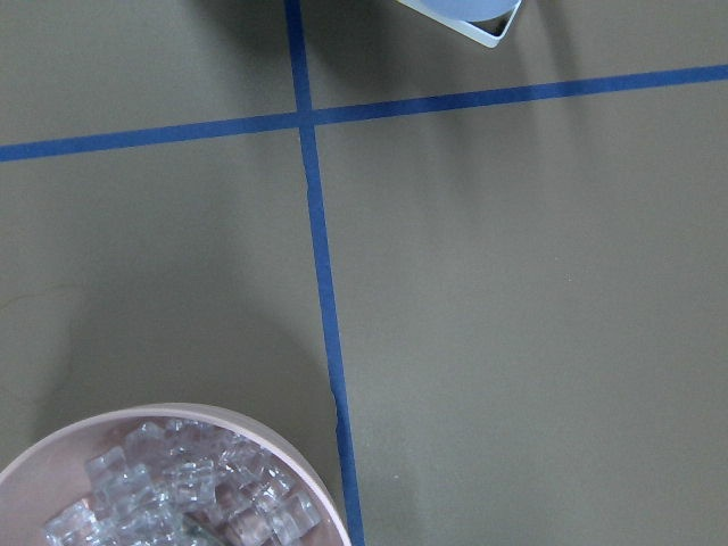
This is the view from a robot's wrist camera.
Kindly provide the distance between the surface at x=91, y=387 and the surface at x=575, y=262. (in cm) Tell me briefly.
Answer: It comes to 33.0 centimetres.
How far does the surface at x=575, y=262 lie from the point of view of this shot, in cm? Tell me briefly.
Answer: About 35.2 centimetres.
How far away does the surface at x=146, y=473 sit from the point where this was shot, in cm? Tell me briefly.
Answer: It's about 30.9 centimetres away.
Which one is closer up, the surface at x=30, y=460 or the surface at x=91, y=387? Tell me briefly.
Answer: It looks like the surface at x=30, y=460 is nearer.
